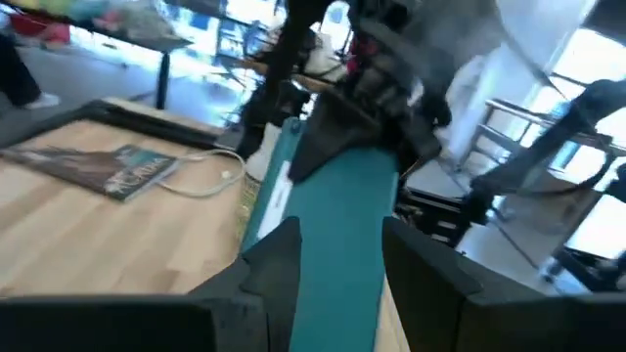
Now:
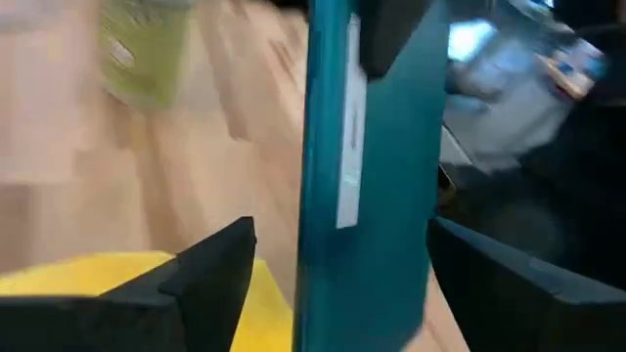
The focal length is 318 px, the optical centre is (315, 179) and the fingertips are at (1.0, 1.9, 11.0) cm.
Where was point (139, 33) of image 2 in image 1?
[255, 201]
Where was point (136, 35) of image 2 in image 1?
[252, 200]
